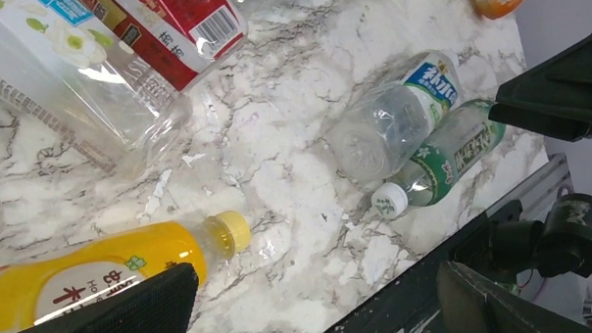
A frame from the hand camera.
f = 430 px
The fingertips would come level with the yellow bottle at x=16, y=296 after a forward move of 12 mm.
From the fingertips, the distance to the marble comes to 206 mm.
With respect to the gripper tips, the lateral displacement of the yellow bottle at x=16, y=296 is 133 mm to the left.
